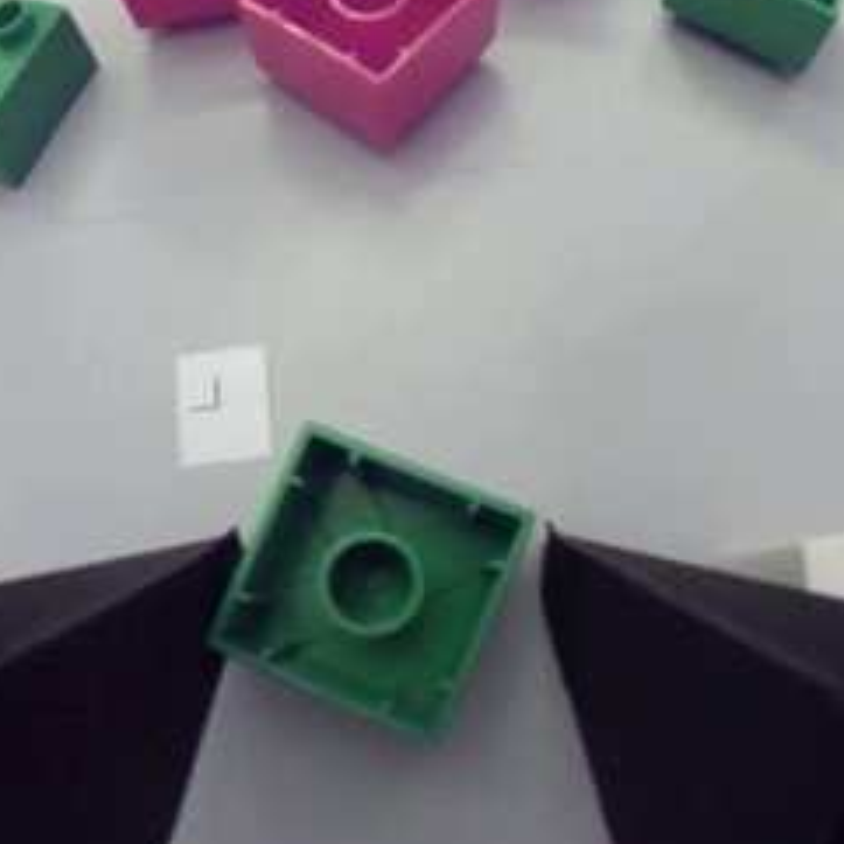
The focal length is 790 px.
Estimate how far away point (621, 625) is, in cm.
7.9
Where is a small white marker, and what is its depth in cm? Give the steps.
Position in the image: (222, 400)
Endpoints: (218, 351), (227, 463)
Size in the image = sqrt((227 - 218)**2 + (463 - 351)**2) = 112 px
Real size ~ 1.8 cm
Distance = focal length * real size / size in the image = 790 * 1.8 / 112 = 12.7 cm
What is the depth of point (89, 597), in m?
0.070
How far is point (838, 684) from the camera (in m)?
0.043
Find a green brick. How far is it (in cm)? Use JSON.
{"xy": [372, 590], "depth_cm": 9.6}
